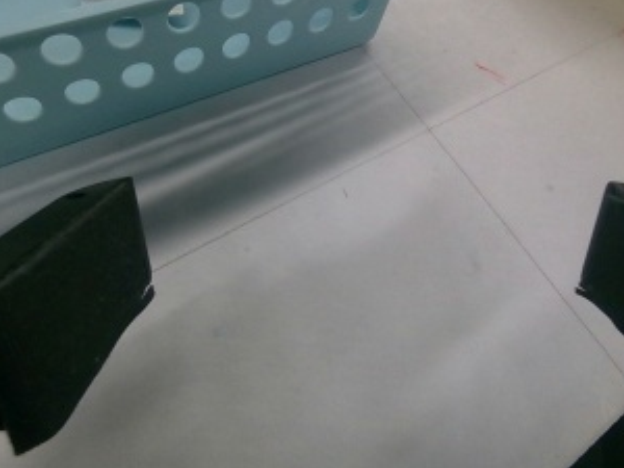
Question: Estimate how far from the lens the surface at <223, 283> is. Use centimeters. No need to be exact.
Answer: 13 centimeters.

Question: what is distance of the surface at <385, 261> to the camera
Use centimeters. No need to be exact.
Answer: 14 centimeters.

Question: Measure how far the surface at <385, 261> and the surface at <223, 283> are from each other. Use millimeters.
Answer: 50 millimeters.

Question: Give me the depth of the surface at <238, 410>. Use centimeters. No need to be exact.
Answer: 12 centimeters.

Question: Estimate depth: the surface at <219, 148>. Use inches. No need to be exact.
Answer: 6 inches.

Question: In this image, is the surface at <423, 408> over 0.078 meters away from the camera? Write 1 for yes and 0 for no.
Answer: 1

